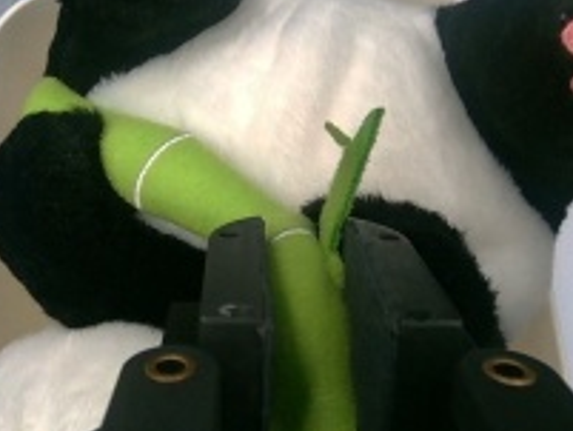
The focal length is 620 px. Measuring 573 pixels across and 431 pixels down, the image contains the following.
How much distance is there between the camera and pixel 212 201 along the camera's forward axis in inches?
4.42

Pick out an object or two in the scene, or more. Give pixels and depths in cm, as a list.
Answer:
- green bamboo stalk (238, 201): 11.3 cm

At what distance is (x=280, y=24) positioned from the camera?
0.482 ft

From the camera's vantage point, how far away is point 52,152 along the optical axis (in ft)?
0.391

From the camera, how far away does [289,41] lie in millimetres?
144

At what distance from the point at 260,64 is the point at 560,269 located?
0.926 feet

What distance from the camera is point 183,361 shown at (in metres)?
0.069

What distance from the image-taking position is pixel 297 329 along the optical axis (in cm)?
9.2

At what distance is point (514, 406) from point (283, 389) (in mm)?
35

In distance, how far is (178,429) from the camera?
0.059m

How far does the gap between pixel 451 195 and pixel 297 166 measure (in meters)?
0.032

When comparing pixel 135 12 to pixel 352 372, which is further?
pixel 135 12

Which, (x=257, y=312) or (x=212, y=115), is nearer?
(x=257, y=312)

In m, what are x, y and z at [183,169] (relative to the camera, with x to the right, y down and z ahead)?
(-0.020, -0.009, 0.116)

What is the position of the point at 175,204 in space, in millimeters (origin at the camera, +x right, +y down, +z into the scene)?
(-21, -2, 114)

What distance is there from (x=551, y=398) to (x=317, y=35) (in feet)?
0.323

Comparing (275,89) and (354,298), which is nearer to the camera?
(354,298)

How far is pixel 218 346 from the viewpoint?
0.073 meters
